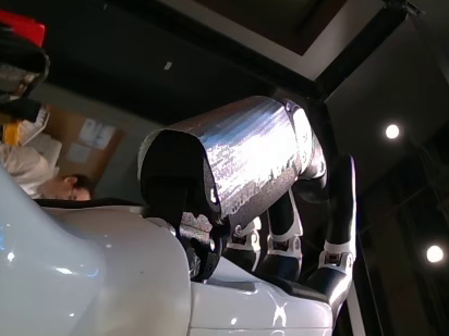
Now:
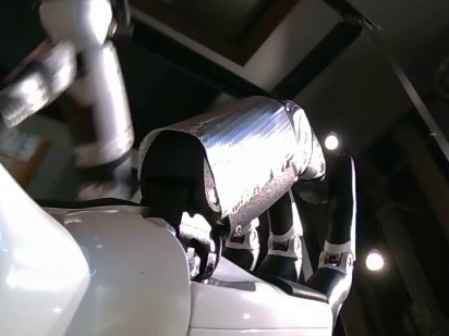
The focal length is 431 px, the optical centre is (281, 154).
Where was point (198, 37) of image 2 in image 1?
[257, 28]
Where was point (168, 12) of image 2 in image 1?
[228, 5]
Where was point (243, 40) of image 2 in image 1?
[302, 30]
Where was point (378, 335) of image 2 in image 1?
[440, 330]
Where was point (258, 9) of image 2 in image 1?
out of view
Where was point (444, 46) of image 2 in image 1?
out of view
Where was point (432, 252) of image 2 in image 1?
out of view
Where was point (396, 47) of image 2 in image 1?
out of view
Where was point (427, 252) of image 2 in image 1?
out of view
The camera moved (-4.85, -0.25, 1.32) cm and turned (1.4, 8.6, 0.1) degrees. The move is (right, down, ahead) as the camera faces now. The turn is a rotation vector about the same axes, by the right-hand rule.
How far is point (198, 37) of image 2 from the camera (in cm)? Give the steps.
Same point in image 1: (257, 28)
Lens distortion: small
Without the rotation = (257, 28) rotated by (-1.4, -8.6, -0.1) degrees = (191, 37)
Disparity in x = 191 - 198 = -7 px, too small to triangulate
Depth ~ 285.8 cm
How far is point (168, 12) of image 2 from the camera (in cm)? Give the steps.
Same point in image 1: (228, 5)
Lens distortion: small
Without the rotation = (228, 5) rotated by (-1.4, -8.6, -0.1) degrees = (161, 13)
Disparity in x = 161 - 168 = -7 px, too small to triangulate
Depth ~ 279.5 cm
